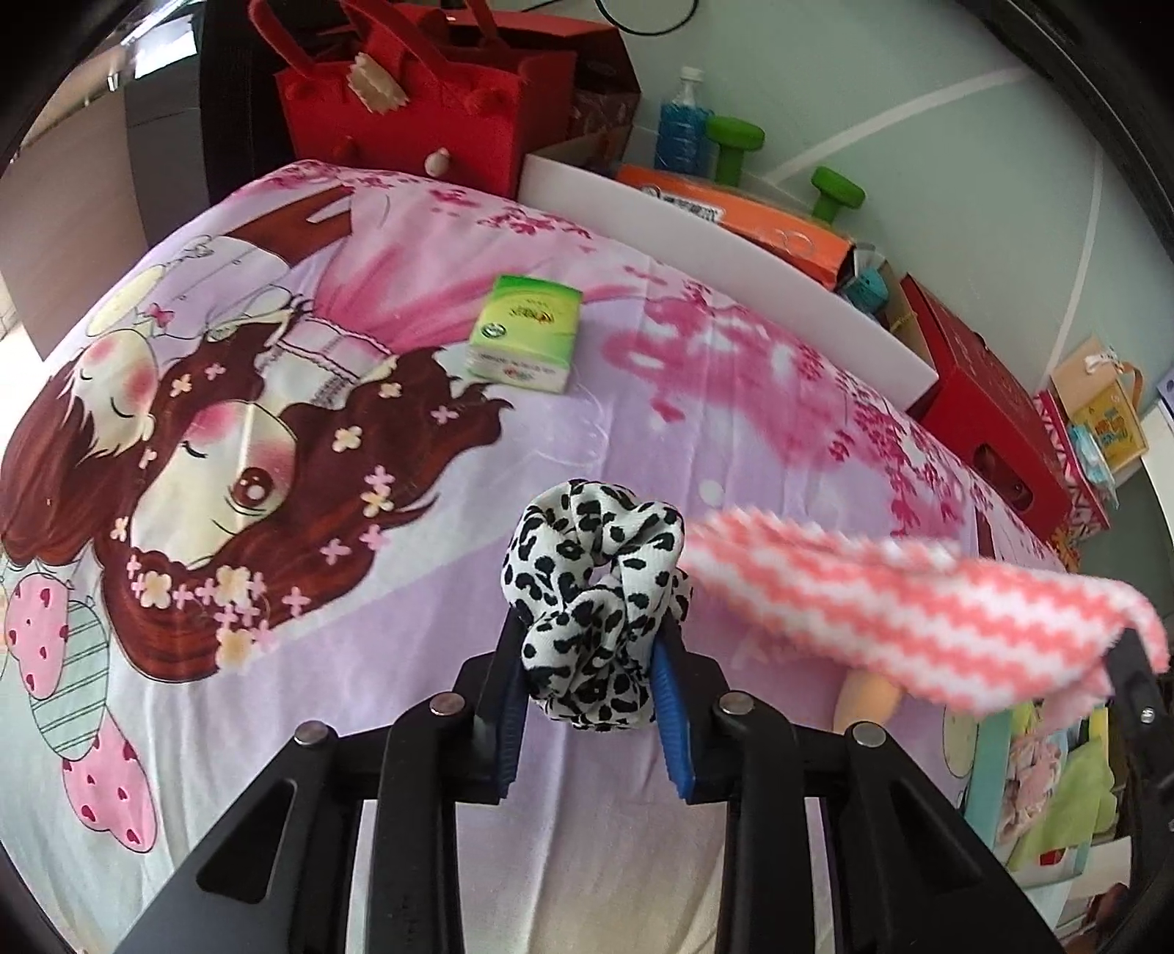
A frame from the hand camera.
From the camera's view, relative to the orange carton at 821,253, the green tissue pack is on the left.
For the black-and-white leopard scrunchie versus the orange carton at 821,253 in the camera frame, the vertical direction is down.
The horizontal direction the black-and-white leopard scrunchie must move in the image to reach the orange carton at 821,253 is right.
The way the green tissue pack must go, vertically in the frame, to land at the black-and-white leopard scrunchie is down.
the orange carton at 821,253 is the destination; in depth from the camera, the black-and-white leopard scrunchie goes farther
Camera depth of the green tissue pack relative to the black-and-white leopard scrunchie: farther.
